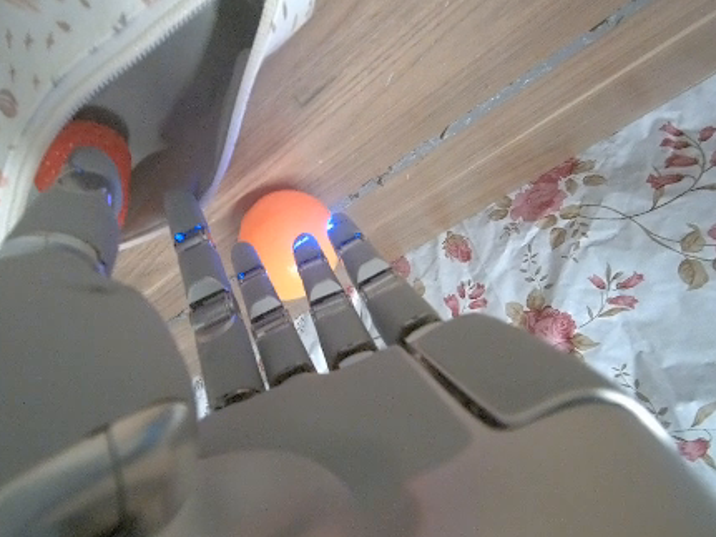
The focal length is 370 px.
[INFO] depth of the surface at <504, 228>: 0.539 m.
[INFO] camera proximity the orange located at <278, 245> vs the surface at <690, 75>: The orange located at <278, 245>.
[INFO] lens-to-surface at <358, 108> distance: 0.240 m.
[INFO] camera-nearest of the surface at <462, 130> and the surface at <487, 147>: The surface at <462, 130>.
